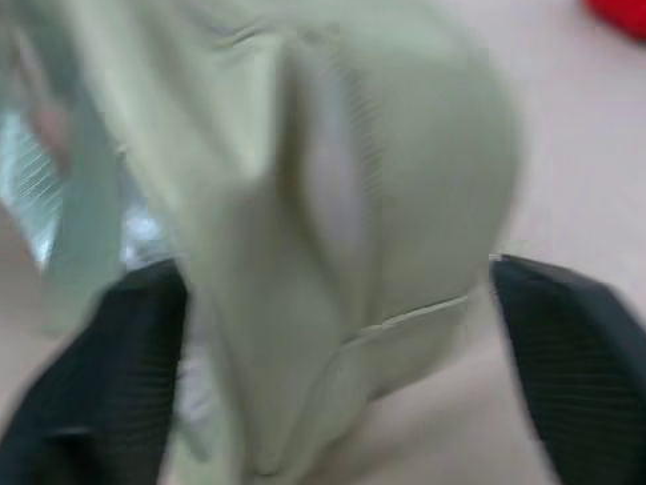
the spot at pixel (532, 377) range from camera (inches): 3.5
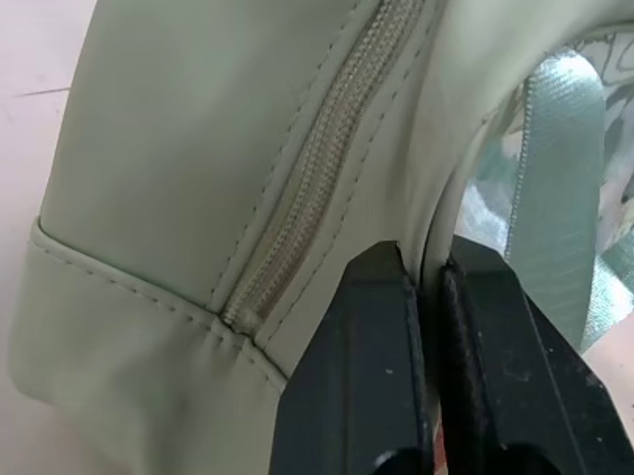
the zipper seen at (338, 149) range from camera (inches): 4.3
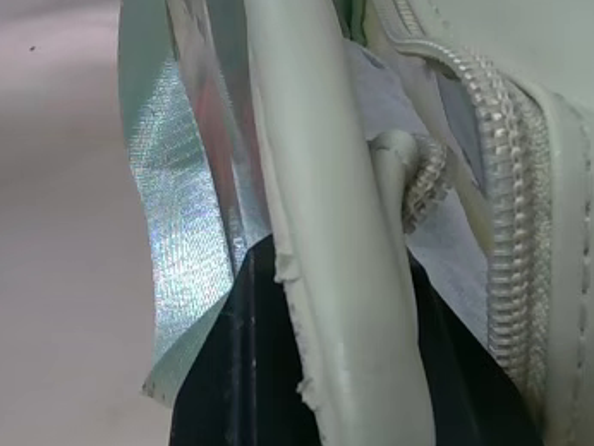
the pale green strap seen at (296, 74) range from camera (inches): 2.6
